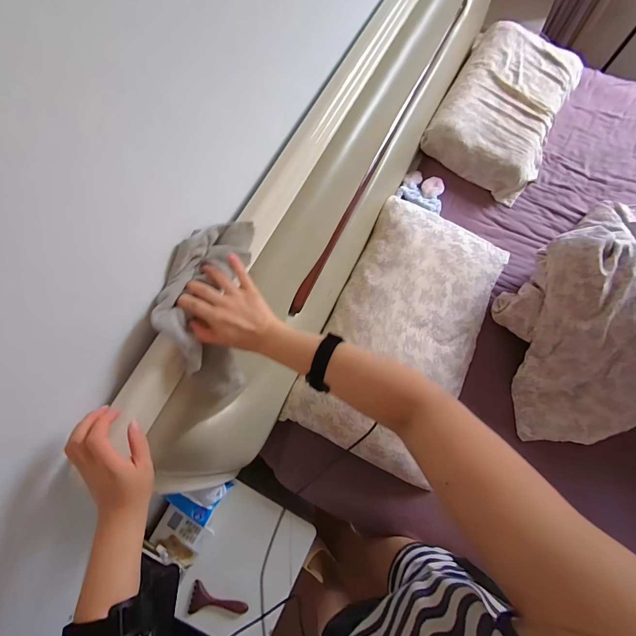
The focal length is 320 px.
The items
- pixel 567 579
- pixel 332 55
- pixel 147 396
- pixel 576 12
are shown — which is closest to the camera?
pixel 567 579

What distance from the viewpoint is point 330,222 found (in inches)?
25.92

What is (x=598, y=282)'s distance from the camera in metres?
0.700

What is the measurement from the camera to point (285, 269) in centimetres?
61.8

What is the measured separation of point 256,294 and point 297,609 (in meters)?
1.224

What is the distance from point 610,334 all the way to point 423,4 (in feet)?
2.890

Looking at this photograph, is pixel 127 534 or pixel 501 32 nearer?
pixel 127 534

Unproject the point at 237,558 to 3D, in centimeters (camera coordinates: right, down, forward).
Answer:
(-20.3, 60.6, 80.5)

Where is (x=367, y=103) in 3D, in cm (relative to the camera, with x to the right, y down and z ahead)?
(10.5, -45.1, 67.3)

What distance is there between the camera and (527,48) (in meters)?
1.060

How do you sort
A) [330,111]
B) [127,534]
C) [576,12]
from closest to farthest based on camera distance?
1. [127,534]
2. [330,111]
3. [576,12]

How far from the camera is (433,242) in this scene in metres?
0.859

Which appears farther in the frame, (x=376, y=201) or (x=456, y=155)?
(x=456, y=155)

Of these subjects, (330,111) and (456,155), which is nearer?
(330,111)

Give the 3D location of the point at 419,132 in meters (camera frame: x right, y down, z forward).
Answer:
(0.310, -0.565, 0.972)

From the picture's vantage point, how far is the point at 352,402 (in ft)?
1.307

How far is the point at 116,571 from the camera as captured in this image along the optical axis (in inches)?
13.84

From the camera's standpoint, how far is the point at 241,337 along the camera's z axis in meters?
0.443

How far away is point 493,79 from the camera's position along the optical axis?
1.016 metres

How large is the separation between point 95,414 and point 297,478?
57.7 centimetres

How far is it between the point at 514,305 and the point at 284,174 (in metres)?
0.676

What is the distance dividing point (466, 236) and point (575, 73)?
80.4 centimetres

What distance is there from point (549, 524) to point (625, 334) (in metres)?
0.736
